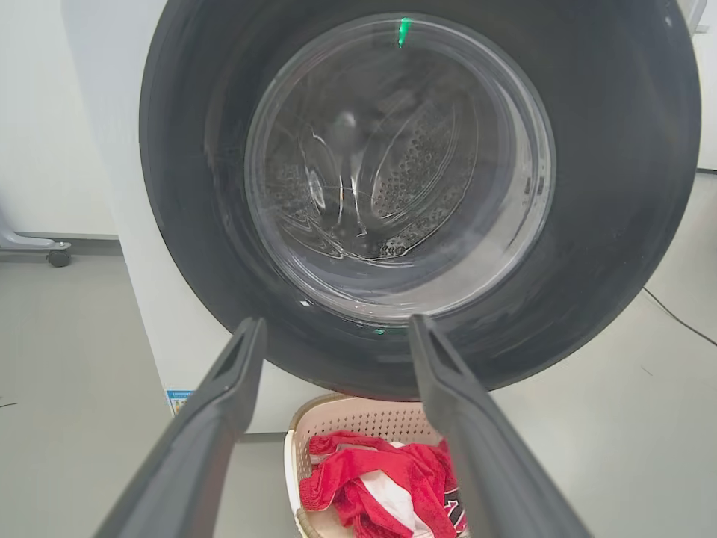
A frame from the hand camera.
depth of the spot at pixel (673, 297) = 44.2 in
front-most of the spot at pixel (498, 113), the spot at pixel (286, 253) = The spot at pixel (498, 113)
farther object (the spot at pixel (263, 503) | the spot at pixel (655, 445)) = The spot at pixel (655, 445)
